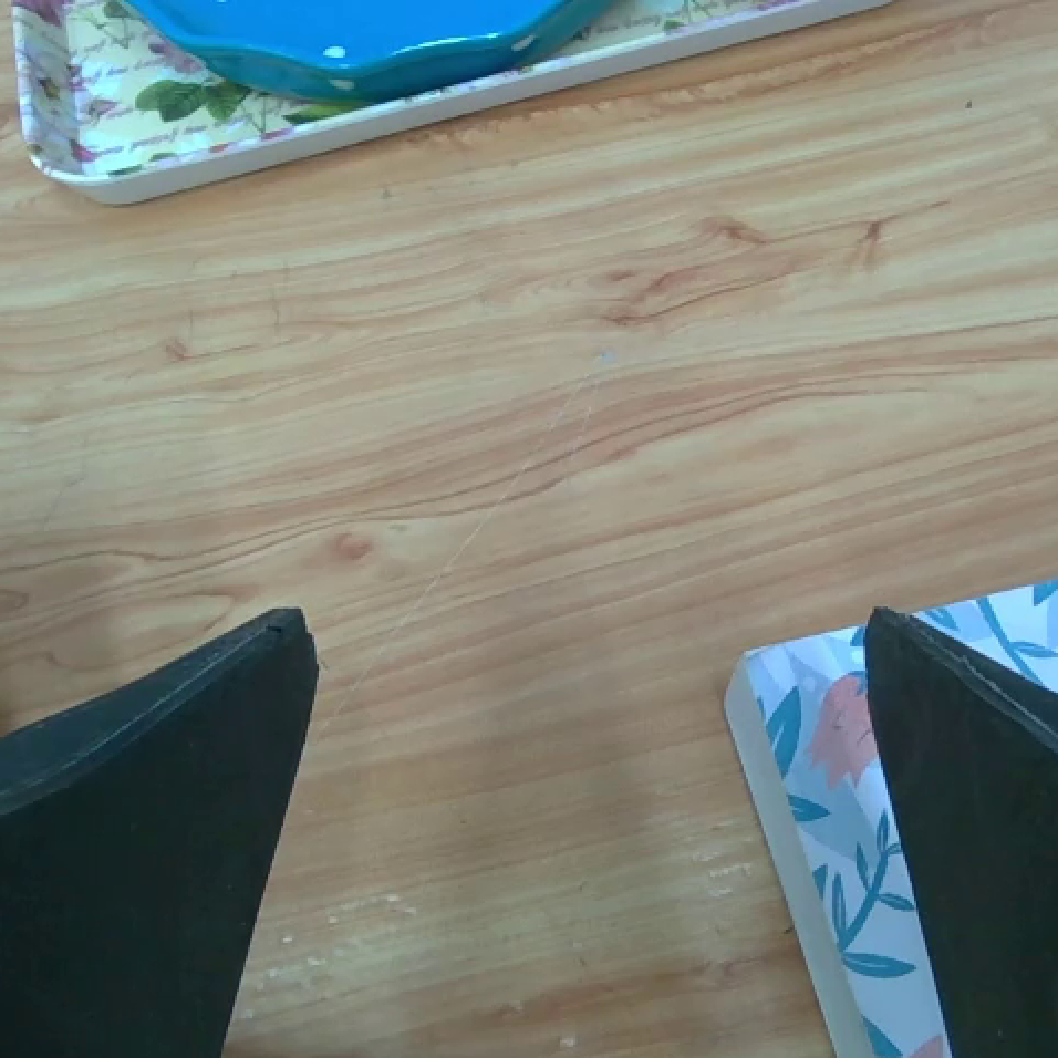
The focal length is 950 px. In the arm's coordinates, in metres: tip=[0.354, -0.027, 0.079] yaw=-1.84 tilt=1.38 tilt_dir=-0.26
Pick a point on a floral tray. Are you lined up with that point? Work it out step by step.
Floral tray: at (102, 133)
Where the gripper would land, going straight down: (580, 755)
Gap right in the picture ≈ -0.153 m
Gap up in the picture ≈ 0.198 m
Picture right, in the arm's axes = (cos(yaw), sin(yaw)) = (cos(-1.84), sin(-1.84)) = (-0.266, -0.964)
Picture up, in the arm's axes = (-sin(yaw), cos(yaw)) = (0.964, -0.266)
Move = gap right × picture right + gap up × picture up = -0.153 × (-0.266, -0.964) + 0.198 × (0.964, -0.266) = (0.232, 0.095) m
Goal = tip + move = (0.354, -0.027) + (0.232, 0.095) = (0.586, 0.068) m
Length of the move = √(0.232² + 0.095²) = 0.251 m
Lined up (within 0.02 m)? 0.251 ≥ 0.02, so no
